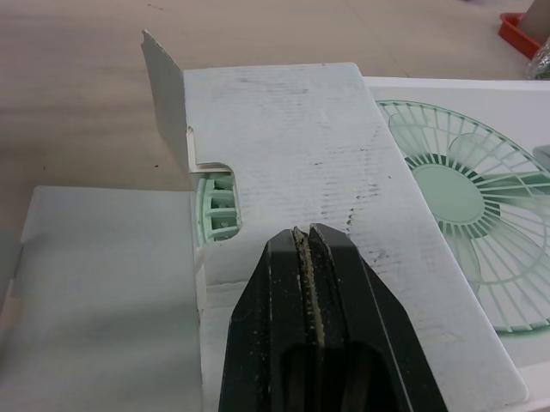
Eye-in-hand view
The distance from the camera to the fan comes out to 4 in.
